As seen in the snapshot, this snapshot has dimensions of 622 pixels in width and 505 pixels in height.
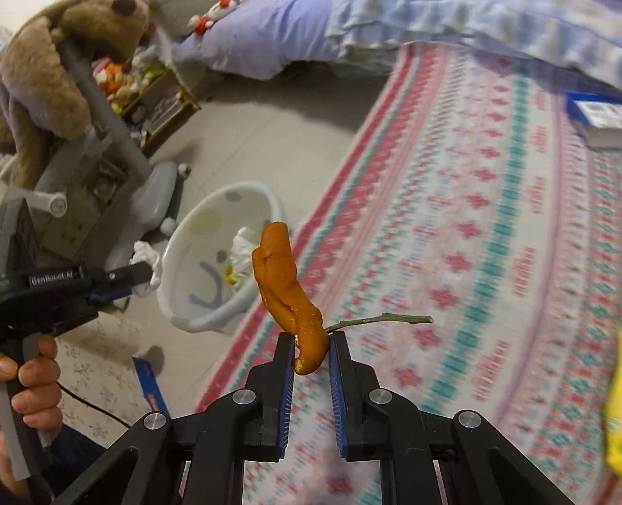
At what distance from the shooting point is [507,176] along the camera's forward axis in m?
0.174

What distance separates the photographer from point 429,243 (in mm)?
180

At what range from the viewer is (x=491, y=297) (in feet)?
0.463

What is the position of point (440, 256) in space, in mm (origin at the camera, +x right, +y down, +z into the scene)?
(91, 2, 171)

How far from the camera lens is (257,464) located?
14.2cm

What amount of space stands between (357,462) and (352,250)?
15.3 centimetres

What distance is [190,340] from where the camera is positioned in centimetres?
64.1

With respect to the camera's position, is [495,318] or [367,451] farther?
[495,318]

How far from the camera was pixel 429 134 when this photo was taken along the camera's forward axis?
0.764ft

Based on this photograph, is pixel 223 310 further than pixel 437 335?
Yes

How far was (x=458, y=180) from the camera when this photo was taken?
194mm

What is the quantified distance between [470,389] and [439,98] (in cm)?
30.8

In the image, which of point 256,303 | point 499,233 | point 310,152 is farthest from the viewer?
point 310,152

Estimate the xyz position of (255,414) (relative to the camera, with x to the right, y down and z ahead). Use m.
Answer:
(-0.016, 0.048, 0.066)

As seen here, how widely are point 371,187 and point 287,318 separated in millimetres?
158

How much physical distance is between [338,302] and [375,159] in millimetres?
147

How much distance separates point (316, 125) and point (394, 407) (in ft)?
3.240

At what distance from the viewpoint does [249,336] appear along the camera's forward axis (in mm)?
201

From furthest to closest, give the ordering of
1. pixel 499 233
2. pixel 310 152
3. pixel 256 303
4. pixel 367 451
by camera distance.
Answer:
pixel 310 152 > pixel 256 303 > pixel 499 233 > pixel 367 451

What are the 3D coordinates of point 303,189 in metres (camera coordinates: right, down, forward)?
(-0.022, -0.181, 0.753)

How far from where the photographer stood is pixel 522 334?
120 millimetres

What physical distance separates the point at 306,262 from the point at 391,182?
0.103 m

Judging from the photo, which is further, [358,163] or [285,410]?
[358,163]
